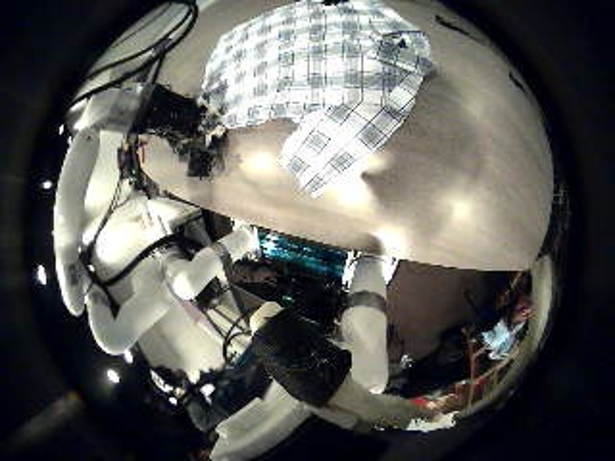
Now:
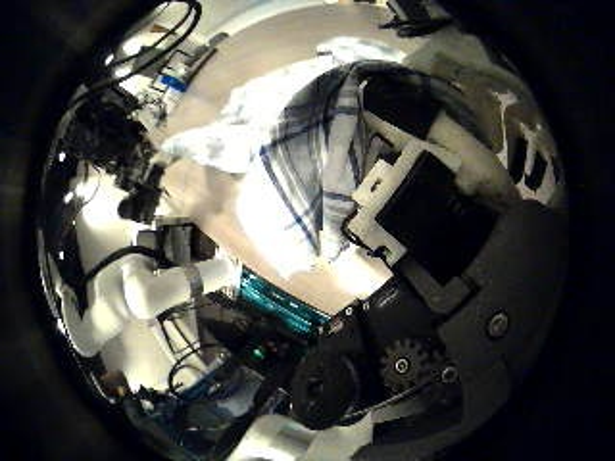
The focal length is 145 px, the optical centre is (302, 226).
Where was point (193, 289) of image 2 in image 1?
[223, 260]
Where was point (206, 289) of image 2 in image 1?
[234, 257]
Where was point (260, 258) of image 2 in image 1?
[268, 215]
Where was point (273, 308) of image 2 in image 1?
[291, 257]
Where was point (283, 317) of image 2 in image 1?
[301, 262]
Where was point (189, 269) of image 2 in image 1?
[216, 246]
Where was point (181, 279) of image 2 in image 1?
[211, 256]
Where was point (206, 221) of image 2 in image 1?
[217, 202]
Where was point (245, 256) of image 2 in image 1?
[256, 218]
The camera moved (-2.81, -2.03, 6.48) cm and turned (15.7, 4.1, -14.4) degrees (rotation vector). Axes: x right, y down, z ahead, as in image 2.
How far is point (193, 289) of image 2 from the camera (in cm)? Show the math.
In image 1: (223, 260)
Lens distortion: too large to triangulate
Depth ≈ 29.7 cm
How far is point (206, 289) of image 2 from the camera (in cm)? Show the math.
In image 1: (234, 257)
Lens distortion: too large to triangulate
Depth ≈ 33.6 cm
